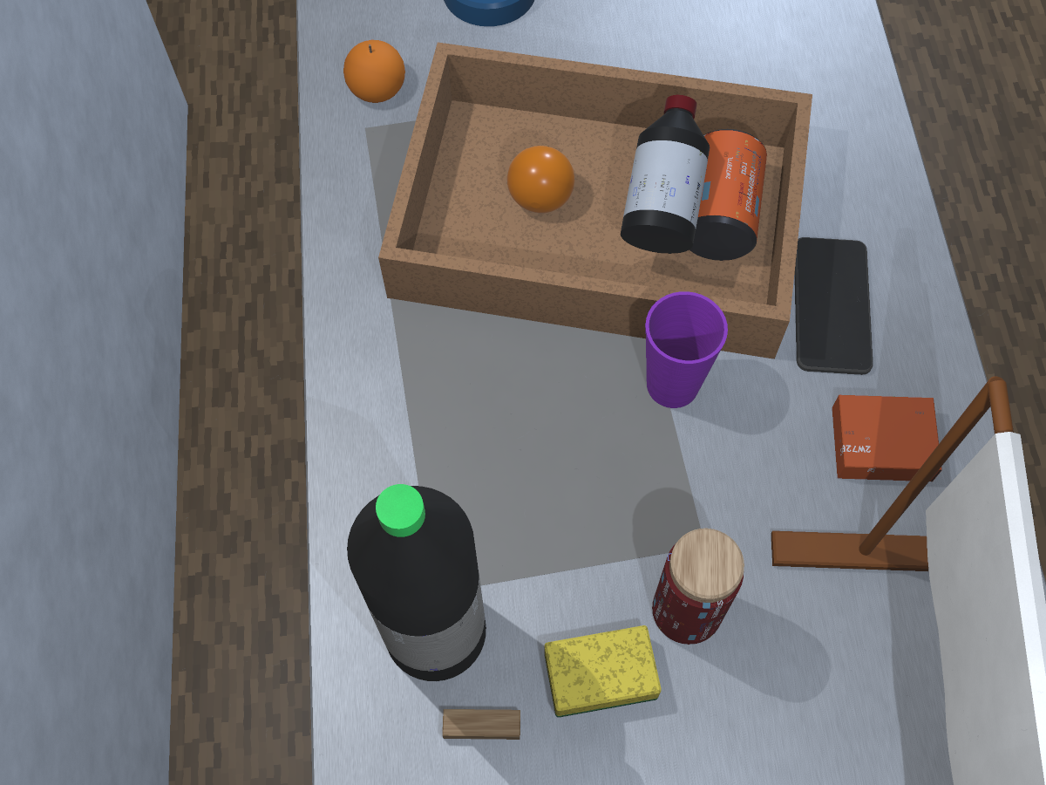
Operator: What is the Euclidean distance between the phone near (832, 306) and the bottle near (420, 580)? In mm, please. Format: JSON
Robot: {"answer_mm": 560}
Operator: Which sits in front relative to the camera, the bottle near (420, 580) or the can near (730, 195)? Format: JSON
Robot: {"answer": "bottle"}
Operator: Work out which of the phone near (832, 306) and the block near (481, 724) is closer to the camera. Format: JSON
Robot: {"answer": "block"}
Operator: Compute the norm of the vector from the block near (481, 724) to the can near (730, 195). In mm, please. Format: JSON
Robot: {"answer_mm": 535}
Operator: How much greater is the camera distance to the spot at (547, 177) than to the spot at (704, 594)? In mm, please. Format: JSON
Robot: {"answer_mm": 257}
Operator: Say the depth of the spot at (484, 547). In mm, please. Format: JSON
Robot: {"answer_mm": 1074}
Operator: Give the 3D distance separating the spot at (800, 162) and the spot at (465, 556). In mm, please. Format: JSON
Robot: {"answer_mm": 564}
